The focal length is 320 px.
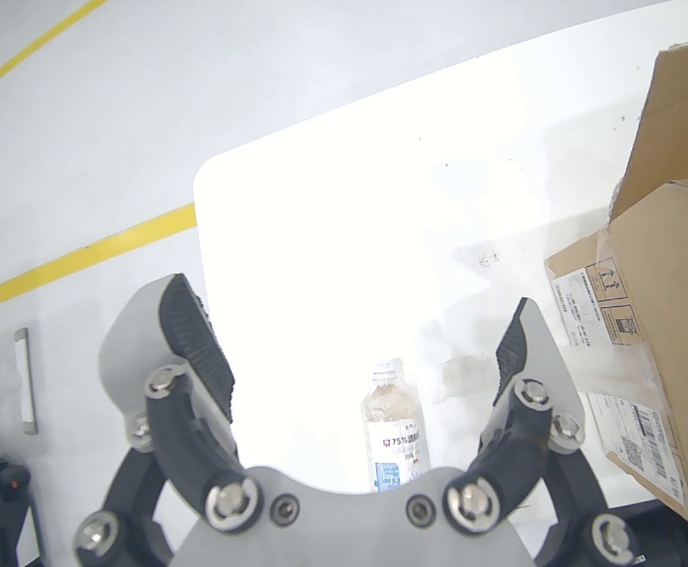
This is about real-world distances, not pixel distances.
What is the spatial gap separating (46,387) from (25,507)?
51.3 cm

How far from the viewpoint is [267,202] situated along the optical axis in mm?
489

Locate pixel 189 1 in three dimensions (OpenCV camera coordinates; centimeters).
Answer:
(-70.6, -127.8, 138.9)

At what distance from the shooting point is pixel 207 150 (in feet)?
4.174

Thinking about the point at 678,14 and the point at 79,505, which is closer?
the point at 678,14

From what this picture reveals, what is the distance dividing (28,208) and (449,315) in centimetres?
206.7

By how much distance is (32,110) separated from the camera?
160.1 centimetres

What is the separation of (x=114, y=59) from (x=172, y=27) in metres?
0.342

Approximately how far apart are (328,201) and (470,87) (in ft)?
0.825

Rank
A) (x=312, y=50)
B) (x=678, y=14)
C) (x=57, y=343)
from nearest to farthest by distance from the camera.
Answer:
(x=678, y=14), (x=312, y=50), (x=57, y=343)

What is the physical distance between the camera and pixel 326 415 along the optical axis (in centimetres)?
43.0

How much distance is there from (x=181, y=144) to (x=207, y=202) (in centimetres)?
101.1

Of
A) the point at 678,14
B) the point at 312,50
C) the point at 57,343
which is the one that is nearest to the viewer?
the point at 678,14

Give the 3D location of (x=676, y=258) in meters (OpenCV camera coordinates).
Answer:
(0.168, -0.013, 0.147)

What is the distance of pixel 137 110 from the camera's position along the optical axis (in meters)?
1.393

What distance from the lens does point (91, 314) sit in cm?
134.0

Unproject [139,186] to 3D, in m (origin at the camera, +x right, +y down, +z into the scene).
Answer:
(-0.862, -0.410, 1.345)

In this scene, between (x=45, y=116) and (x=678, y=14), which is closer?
(x=678, y=14)

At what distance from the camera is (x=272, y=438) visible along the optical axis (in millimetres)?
446

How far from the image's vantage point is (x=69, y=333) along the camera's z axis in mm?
1362

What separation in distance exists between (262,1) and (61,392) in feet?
6.089

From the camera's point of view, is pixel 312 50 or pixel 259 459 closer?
pixel 259 459

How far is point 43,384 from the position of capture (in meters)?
1.374
